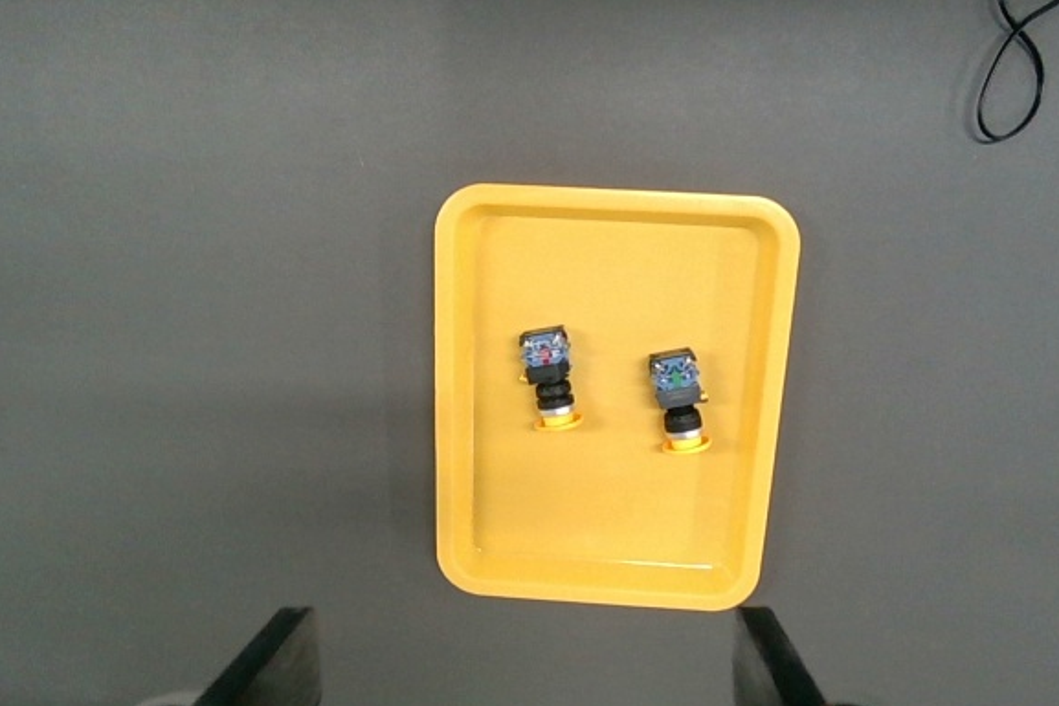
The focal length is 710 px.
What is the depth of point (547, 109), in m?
0.52
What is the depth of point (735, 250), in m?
0.54
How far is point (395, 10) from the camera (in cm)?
51.0
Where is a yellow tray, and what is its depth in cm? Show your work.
Location: (580, 516)
Endpoints: (598, 602), (620, 192)
Apparent size = √((620 − 598)² + (602 − 192)²) = 411 px
Physical size ≈ 33.1 cm
Distance = focal length × physical size / apparent size = 710 × 33.1 / 411 = 57.2 cm
